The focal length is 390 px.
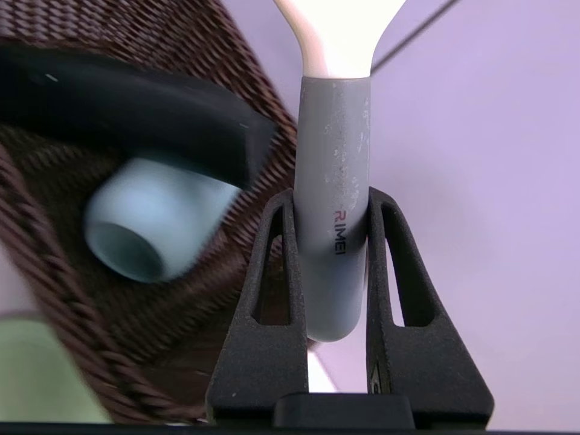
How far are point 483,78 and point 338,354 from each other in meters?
0.237

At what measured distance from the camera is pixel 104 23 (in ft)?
0.983

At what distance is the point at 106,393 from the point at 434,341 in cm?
12.3

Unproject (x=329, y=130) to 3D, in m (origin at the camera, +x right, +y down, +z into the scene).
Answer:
(0.010, -0.022, 0.101)

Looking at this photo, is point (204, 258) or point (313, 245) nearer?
point (313, 245)

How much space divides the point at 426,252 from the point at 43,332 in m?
0.235

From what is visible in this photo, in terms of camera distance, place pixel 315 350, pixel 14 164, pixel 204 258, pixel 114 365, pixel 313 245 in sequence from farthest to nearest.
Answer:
pixel 315 350
pixel 204 258
pixel 14 164
pixel 114 365
pixel 313 245

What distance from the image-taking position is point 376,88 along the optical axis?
251mm

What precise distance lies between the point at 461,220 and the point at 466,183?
2.4 cm

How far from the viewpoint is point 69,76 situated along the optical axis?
8.08 inches

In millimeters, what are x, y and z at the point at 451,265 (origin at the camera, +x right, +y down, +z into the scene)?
(106, 32, 256)

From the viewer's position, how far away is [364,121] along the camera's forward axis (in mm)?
103

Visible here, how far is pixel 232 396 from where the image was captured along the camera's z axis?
64mm

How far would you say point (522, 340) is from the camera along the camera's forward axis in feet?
0.795

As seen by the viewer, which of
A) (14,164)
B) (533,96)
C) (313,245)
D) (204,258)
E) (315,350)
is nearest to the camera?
(313,245)

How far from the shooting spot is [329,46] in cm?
9.3

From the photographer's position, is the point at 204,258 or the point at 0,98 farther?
the point at 204,258

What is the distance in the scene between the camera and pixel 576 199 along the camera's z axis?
208 mm

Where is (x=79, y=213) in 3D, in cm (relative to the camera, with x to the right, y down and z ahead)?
(-13.6, -0.3, 25.3)

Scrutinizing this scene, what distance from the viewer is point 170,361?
0.765 ft

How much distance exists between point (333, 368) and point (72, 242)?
0.759 ft

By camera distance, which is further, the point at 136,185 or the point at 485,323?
the point at 485,323

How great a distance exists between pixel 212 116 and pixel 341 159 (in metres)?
0.118
